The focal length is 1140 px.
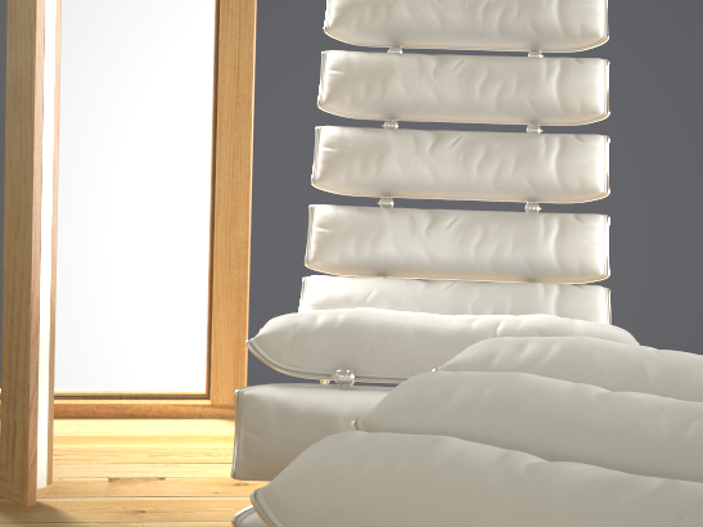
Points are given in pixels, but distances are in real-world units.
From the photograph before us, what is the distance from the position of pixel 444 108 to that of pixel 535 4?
28 cm

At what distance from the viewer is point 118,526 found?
1921 millimetres

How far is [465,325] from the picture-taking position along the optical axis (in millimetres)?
1609

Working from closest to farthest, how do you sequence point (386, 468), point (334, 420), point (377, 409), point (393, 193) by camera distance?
point (386, 468), point (377, 409), point (334, 420), point (393, 193)

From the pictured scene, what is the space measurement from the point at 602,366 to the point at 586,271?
0.96m

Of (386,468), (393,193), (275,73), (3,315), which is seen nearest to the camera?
(386,468)

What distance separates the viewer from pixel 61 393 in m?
2.68

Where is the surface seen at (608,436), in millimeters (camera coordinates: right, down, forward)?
(220, 147, 970)

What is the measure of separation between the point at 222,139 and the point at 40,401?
2.70 ft

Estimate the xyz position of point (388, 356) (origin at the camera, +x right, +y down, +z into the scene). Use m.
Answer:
(0.05, 0.13, 1.60)

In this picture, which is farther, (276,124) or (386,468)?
(276,124)

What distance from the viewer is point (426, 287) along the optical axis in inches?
81.0

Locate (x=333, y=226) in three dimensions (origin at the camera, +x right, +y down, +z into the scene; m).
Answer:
(-0.03, -0.07, 2.12)

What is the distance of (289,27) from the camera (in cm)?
259

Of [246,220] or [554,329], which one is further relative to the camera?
[246,220]

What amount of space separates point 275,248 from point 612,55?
3.00ft

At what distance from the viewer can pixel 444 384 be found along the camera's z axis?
1075mm

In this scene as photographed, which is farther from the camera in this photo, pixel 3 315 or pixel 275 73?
pixel 275 73

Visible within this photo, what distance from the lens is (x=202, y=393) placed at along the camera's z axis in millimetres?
2698

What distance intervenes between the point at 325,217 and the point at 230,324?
0.59 meters

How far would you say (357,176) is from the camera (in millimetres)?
2156

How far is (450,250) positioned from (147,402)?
0.92 meters

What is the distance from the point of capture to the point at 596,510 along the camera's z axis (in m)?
0.83
